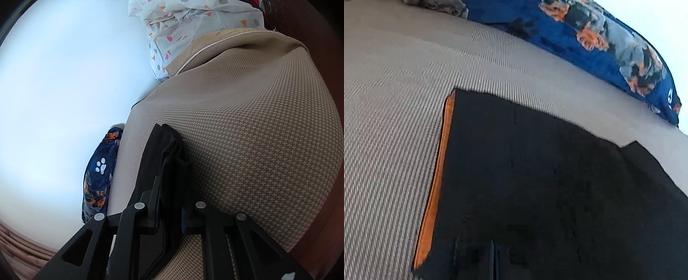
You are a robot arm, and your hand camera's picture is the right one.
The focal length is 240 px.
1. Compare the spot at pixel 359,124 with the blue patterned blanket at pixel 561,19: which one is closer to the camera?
spot at pixel 359,124
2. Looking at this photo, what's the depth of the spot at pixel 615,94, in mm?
531
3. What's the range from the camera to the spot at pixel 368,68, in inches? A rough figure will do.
9
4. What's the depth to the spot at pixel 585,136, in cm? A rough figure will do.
23
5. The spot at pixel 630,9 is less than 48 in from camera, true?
yes
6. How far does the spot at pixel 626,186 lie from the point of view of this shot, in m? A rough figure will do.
0.24
